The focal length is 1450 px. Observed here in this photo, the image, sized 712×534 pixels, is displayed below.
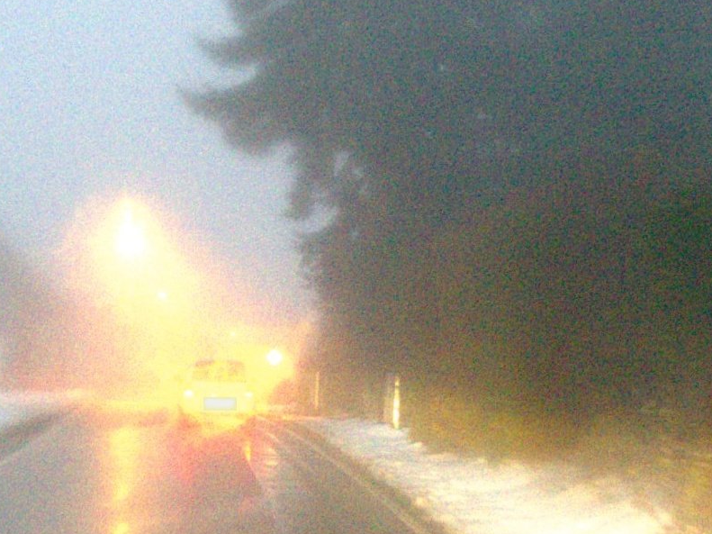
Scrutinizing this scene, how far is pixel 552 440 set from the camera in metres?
13.9

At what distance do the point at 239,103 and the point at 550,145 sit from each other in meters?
13.7

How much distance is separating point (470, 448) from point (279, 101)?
17618 mm

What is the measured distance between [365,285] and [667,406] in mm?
20203

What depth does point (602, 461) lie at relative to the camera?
1411 centimetres

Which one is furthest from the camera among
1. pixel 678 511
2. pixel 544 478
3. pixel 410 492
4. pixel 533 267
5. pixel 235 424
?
pixel 235 424

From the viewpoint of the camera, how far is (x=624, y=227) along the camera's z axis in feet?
41.4

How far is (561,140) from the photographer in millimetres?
27678

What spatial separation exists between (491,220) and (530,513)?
353cm

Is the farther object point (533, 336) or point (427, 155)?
point (427, 155)

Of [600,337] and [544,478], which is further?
[544,478]

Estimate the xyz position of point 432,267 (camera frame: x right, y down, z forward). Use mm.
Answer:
(1045, -1, 19978)

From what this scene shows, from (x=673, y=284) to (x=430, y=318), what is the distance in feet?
32.9

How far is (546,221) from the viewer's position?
13.6m

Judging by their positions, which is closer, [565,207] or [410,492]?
[565,207]

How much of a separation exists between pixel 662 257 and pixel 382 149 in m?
24.0

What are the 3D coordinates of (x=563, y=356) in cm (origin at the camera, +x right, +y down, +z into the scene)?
(192, 79, 1342)

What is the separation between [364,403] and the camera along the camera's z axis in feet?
111

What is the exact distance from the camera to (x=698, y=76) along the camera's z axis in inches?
1062

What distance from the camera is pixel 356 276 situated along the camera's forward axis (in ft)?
104

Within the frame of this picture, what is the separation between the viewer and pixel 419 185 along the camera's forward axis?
3586 centimetres

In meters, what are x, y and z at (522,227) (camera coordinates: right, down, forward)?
(1.61, -0.37, 14.15)

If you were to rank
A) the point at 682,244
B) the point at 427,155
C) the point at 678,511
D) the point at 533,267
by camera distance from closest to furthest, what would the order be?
the point at 682,244, the point at 678,511, the point at 533,267, the point at 427,155
